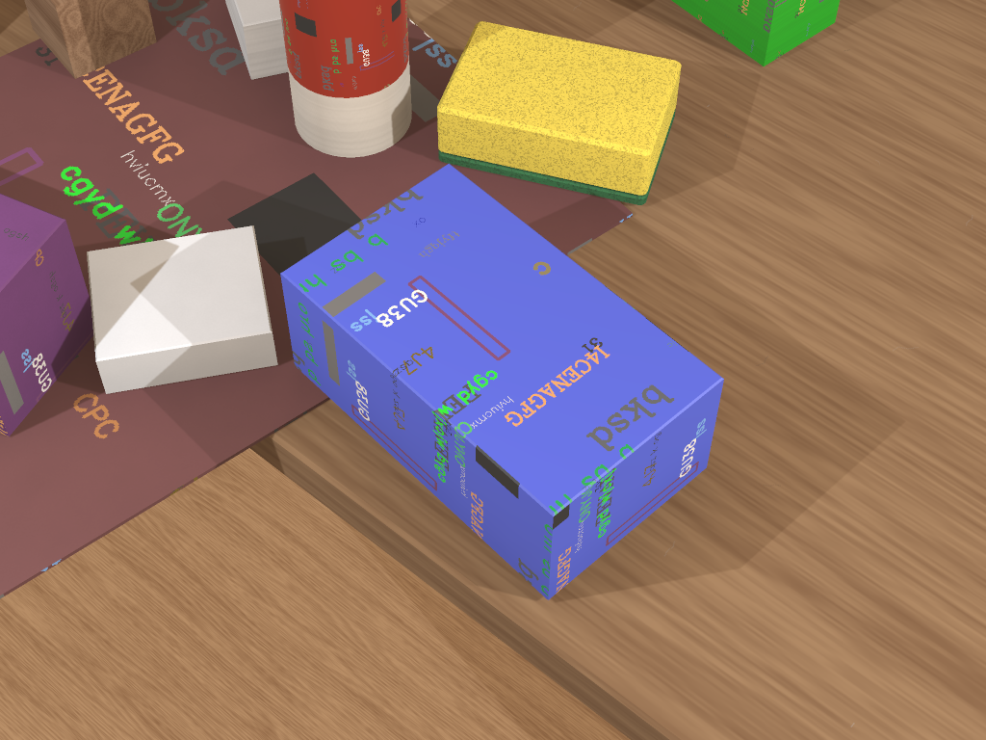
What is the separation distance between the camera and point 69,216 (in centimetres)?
77.2

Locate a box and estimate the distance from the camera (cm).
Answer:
[502, 375], 63.2 cm

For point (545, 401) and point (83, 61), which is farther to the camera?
point (83, 61)

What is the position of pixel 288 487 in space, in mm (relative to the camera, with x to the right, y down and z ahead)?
(-197, 113, 1534)

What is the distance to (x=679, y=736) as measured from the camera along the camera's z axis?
0.610 m

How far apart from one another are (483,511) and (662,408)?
0.276ft

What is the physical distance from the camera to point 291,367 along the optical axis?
2.349 feet

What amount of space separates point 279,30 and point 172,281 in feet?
0.554

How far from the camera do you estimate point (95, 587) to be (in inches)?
57.73

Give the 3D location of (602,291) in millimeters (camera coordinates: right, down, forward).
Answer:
(45, -33, 659)

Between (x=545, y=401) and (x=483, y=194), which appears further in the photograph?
(x=483, y=194)

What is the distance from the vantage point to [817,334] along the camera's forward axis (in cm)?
73.1

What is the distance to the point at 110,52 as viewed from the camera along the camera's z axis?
834 mm

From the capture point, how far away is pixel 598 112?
76.5 centimetres

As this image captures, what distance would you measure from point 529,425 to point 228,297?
0.554ft

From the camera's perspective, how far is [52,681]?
4.620 ft

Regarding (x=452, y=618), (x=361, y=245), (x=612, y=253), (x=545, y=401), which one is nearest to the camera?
(x=545, y=401)

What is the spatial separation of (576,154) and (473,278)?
0.128m
